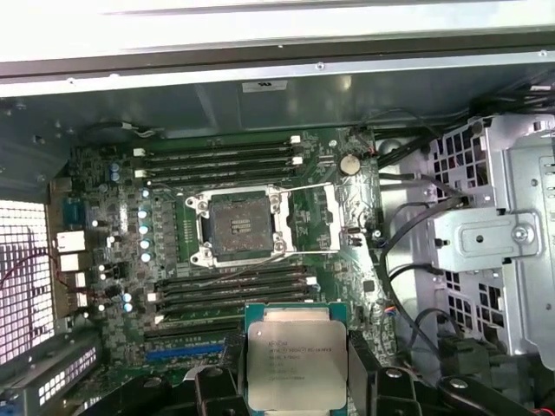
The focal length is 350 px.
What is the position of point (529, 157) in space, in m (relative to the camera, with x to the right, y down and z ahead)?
(0.206, -0.044, 0.276)

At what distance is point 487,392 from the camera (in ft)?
0.329

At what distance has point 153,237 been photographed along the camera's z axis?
332mm

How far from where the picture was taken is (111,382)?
30.5cm

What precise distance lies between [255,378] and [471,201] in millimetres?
252

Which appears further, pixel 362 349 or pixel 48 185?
pixel 48 185

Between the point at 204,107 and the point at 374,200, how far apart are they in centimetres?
19.0

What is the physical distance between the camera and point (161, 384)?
102mm

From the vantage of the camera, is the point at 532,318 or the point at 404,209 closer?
the point at 532,318

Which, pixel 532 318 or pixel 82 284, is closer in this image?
pixel 532 318

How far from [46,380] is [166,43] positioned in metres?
0.238

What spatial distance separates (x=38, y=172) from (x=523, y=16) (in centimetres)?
34.6

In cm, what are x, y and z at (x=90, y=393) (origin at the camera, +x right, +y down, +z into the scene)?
(-15.1, 14.8, 27.8)

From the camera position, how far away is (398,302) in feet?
1.105

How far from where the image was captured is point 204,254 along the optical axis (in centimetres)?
33.1

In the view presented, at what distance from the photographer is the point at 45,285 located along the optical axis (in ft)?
0.923

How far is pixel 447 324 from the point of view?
362mm
